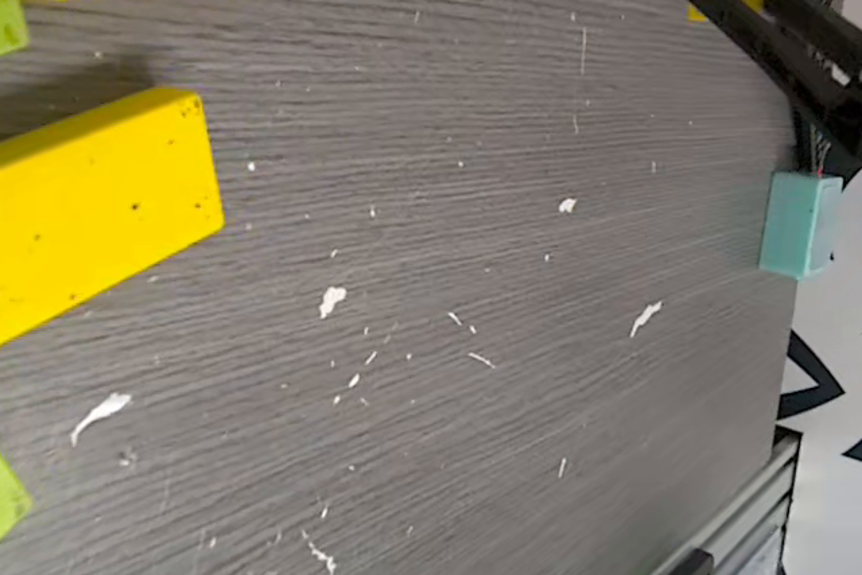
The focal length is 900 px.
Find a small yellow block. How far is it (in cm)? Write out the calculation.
Pixel: (37, 220)
Edges: (36, 131), (95, 294)
Span in the image = sqrt((95 - 36)^2 + (294 - 131)^2) = 173 px
True span ≈ 3.2 cm
Depth = focal length * true span / span in the image = 900 * 3.2 / 173 = 16.6 cm
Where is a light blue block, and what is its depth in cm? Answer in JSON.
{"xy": [800, 198], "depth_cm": 57.1}
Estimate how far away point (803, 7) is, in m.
0.28
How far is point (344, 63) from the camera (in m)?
0.25
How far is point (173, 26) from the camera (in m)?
0.20
